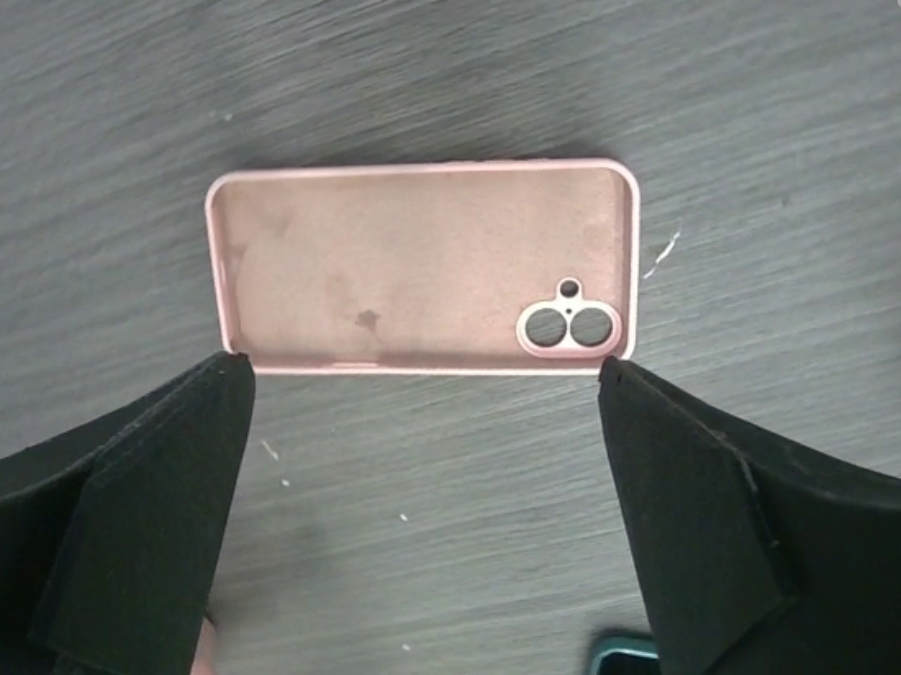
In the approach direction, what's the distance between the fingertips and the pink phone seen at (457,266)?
3.3 in forward.
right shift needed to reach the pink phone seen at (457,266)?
Yes
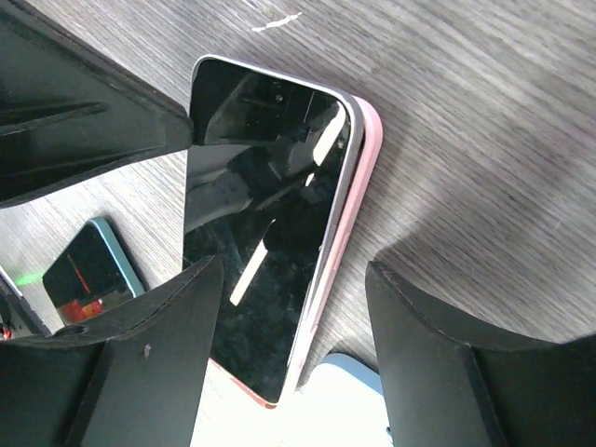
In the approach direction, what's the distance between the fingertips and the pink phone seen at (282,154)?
0.9 in forward.
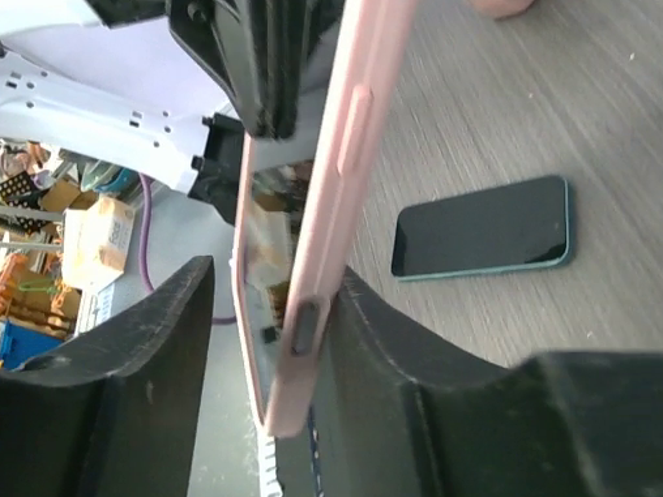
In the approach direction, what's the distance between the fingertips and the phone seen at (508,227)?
6.0 in forward.
